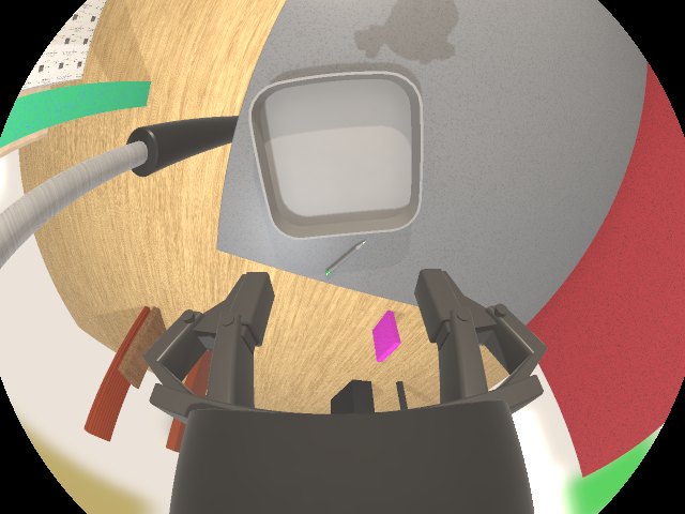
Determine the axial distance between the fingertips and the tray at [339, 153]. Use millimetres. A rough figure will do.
264
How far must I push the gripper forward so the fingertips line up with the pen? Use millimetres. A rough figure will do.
254
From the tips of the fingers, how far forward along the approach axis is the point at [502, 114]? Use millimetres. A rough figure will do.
274
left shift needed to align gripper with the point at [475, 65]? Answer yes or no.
No.
